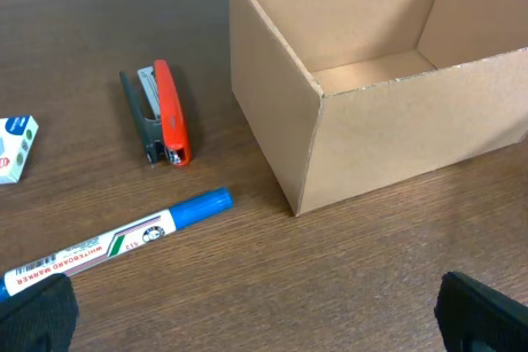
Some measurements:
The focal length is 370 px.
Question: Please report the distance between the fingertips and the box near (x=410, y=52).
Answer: 0.330 m

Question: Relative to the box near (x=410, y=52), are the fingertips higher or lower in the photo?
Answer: lower

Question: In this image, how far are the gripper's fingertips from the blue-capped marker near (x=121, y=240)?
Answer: 0.144 m

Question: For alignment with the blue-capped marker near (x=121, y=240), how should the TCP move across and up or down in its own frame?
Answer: left by 0.081 m; down by 0.064 m

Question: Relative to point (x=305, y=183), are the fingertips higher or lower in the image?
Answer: lower

